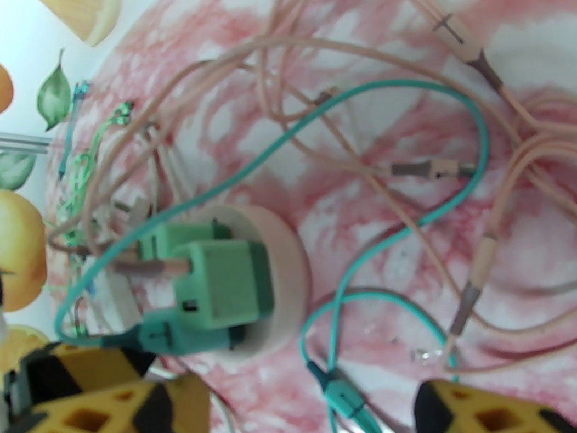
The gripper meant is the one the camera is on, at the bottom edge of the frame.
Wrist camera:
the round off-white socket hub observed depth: 20 centimetres
